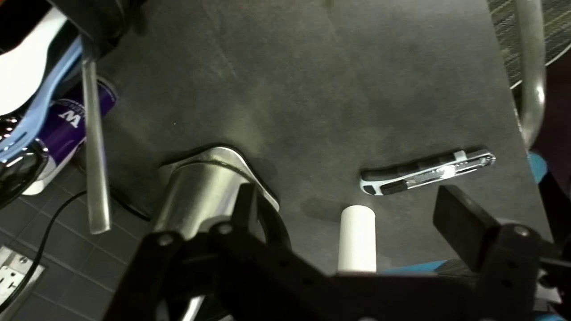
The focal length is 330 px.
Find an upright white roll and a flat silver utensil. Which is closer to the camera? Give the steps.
Upright white roll: pixel (358, 241), depth ~ 47.6 cm
Flat silver utensil: pixel (96, 152), depth ~ 20.4 cm
Comparison: 20.4 < 47.6
Closer: flat silver utensil
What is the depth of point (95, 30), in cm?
21.1
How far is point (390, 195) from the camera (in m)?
0.485
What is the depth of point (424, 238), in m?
0.544
